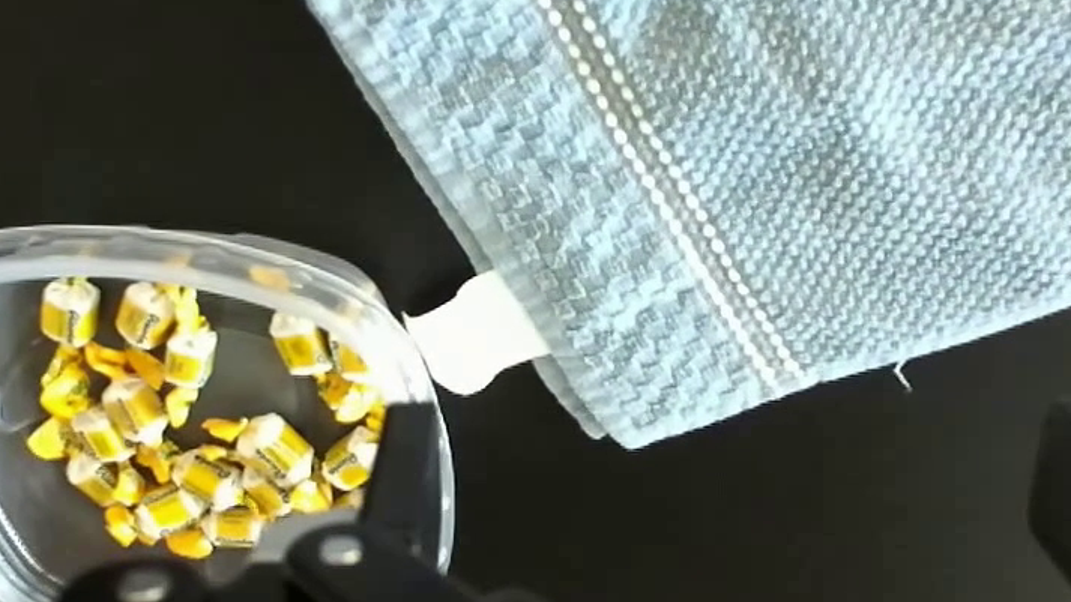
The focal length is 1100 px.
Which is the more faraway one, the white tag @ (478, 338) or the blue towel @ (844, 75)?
The white tag, I'd say.
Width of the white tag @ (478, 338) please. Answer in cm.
About 3.7 cm, judging by the image.
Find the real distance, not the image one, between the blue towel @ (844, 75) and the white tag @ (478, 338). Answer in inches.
Roughly 5.5 in.
